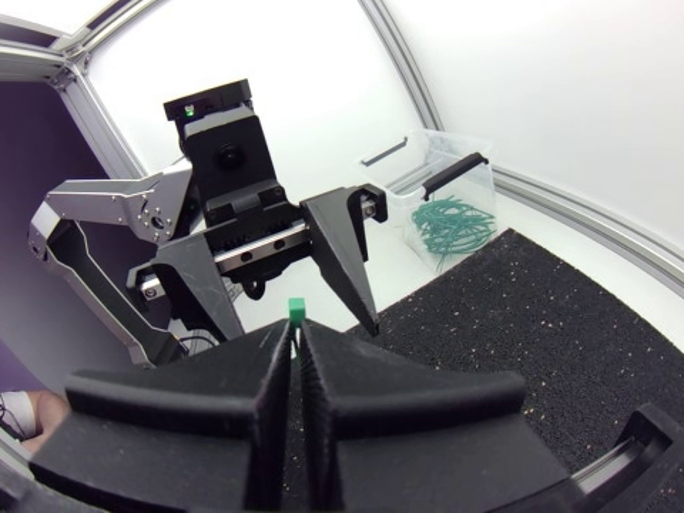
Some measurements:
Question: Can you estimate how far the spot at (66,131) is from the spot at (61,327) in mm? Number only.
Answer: 995

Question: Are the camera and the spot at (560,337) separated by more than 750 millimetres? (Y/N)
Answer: N

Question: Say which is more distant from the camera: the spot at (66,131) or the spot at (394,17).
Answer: spot at (66,131)

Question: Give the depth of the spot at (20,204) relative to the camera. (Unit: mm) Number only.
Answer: 877

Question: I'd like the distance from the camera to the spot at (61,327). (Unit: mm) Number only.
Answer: 1009

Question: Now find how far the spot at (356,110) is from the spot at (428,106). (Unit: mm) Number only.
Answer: 188

